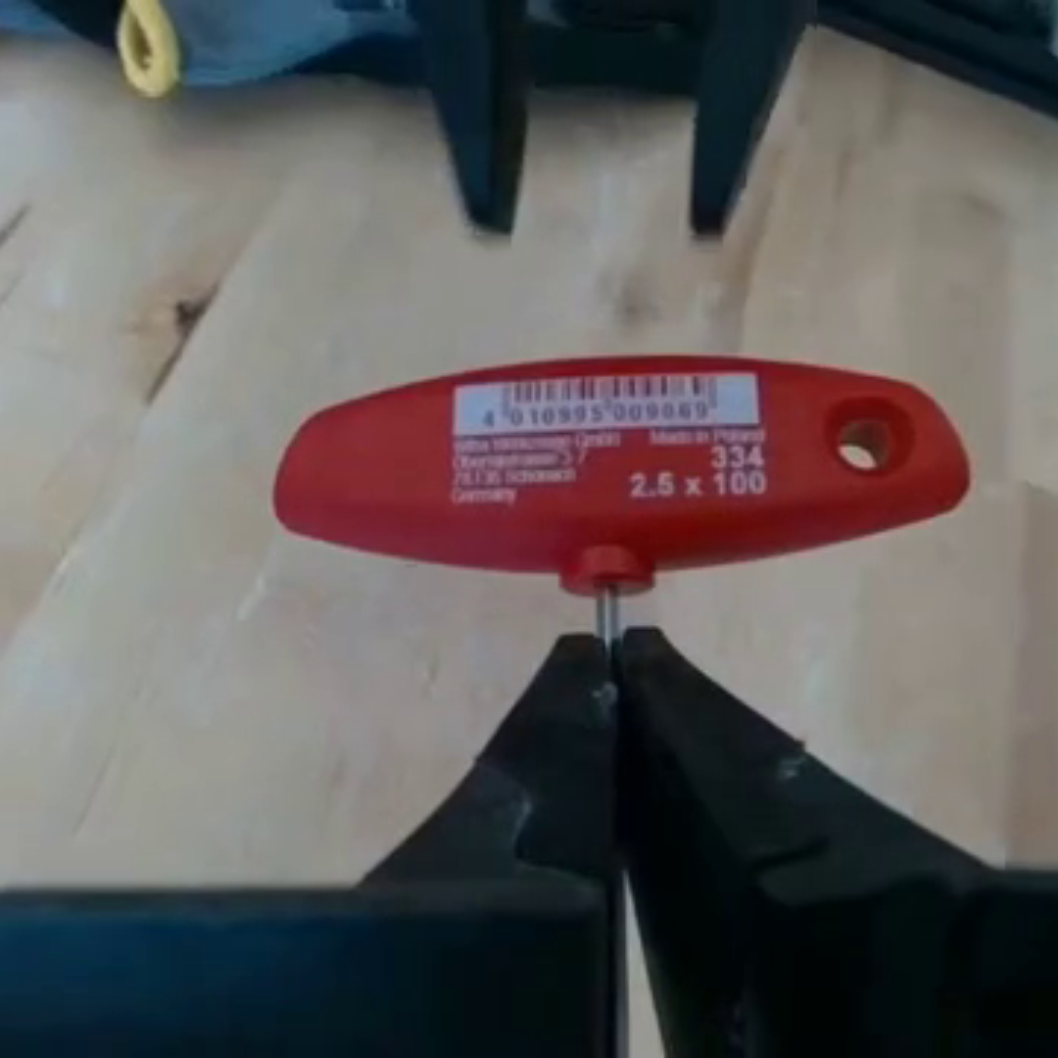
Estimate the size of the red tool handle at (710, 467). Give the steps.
Actual span: about 7.6 cm
Edges: (276, 495), (963, 452)
Span in the image = sqrt((963 - 276)^2 + (495 - 452)^2) = 688 px
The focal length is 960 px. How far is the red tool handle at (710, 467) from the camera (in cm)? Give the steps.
Distance = focal length * actual span / span in the image = 960 * 7.6 / 688 = 10.6 cm
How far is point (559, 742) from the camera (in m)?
0.079
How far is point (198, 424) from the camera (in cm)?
22.3
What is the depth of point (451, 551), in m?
0.107
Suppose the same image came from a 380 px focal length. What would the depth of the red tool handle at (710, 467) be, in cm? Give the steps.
Distance = focal length * actual span / span in the image = 380 * 7.6 / 688 = 4.2 cm
